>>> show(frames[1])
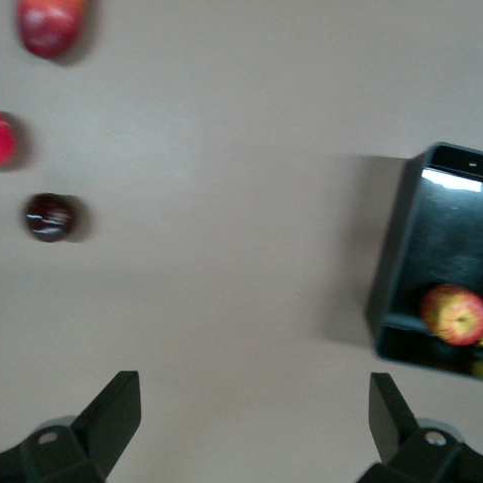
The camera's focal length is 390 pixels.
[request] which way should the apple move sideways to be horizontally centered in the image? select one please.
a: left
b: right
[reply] a
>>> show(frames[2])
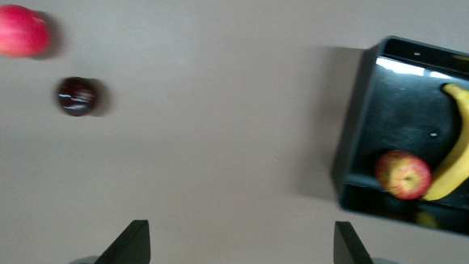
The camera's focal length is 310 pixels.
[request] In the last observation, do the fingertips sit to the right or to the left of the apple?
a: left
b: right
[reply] a
